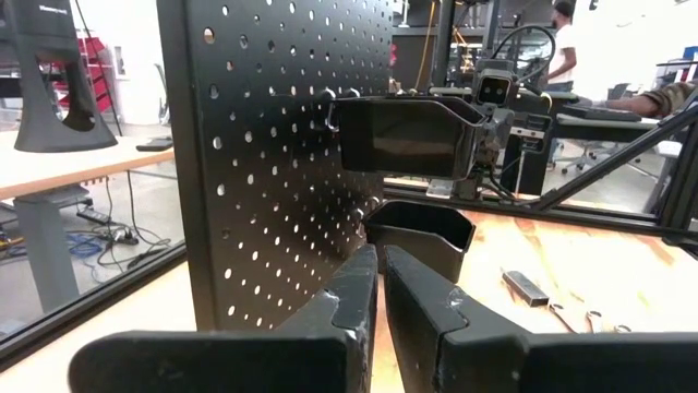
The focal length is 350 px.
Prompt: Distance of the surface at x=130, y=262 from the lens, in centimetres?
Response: 202.3 centimetres.

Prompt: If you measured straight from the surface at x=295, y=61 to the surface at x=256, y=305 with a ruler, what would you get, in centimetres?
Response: 18.8 centimetres.

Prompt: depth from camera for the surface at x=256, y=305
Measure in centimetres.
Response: 26.4 centimetres.

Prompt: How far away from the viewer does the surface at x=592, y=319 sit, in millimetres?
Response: 396 millimetres.

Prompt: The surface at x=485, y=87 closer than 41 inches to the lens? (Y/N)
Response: Y.

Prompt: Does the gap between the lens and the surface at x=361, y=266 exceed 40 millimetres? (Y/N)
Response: Y.

